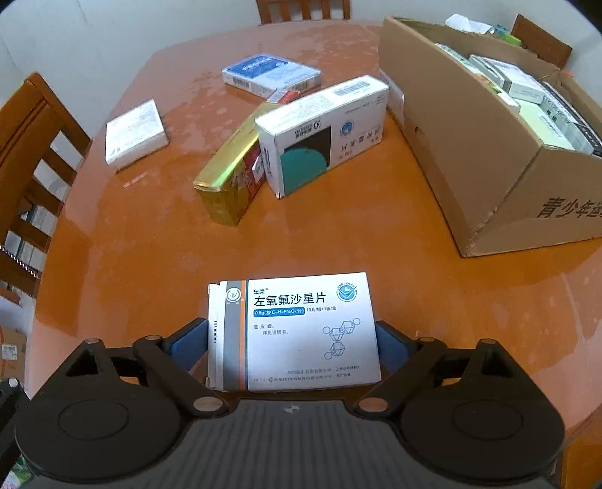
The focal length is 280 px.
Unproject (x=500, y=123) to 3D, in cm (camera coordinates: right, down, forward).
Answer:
(11.0, -7.1, 10.4)

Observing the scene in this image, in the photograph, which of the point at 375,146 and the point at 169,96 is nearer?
the point at 375,146

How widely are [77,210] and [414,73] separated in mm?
347

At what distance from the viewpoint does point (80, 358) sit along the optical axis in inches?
2.63

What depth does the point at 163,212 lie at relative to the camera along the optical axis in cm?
21.7

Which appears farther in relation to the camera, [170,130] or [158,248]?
[170,130]

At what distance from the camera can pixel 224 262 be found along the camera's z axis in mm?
189

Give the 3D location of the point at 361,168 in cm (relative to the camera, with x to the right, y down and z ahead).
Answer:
(5.8, -7.5, 22.2)

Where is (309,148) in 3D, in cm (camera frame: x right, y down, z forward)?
(1.2, -7.7, 18.7)

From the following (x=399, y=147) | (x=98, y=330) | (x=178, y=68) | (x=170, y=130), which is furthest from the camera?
(x=178, y=68)

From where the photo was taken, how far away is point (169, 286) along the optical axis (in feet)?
0.60

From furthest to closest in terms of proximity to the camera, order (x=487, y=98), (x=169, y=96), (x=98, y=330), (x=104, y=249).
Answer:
(x=169, y=96) → (x=104, y=249) → (x=98, y=330) → (x=487, y=98)

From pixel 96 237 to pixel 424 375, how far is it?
0.867 feet

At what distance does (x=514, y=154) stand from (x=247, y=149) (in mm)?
168

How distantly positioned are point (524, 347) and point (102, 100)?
1.66m

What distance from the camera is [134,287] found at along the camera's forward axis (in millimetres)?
184

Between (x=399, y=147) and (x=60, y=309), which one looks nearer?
(x=60, y=309)

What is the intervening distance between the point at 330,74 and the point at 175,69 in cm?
28.3

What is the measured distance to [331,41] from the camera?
15.35 inches

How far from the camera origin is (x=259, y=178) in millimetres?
211

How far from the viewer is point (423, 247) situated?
0.18 m

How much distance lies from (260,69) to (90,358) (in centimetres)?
35.6

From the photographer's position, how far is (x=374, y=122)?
209 millimetres
